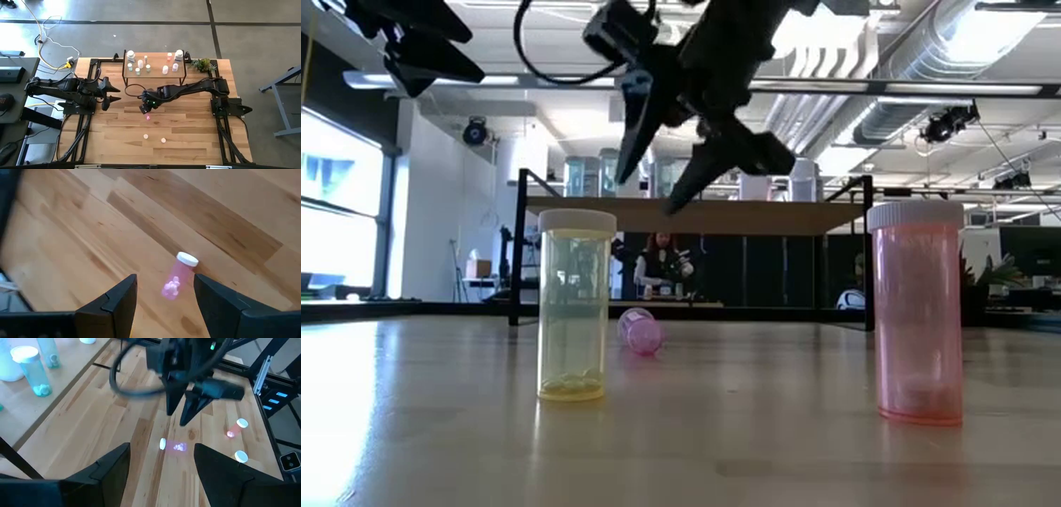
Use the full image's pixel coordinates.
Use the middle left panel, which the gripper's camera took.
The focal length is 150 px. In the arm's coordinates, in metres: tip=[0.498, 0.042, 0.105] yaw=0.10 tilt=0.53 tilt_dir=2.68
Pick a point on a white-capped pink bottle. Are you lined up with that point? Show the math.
White-capped pink bottle: at (177, 276)
Spot straight below the gripper: (194, 263)
Error right in the image ≈ -0.024 m
Error up in the image ≈ -0.023 m
Image right, in the arm's axes = (cos(yaw), sin(yaw)) = (cos(0.10), sin(0.10)) = (0.995, 0.100)
Image up, in the arm's axes = (-sin(yaw), cos(yaw)) = (-0.100, 0.995)
Move = error right × image right + error up × image up = -0.024 × (0.995, 0.100) + (-0.023) × (-0.100, 0.995) = (-0.022, -0.025) m
Target = tip + move = (0.498, 0.042) + (-0.022, -0.025) = (0.476, 0.017) m
Length of the move = √((-0.022)² + (-0.025)²) = 0.033 m
Lined up (within 0.02 m)? 0.033 ≥ 0.02, so no
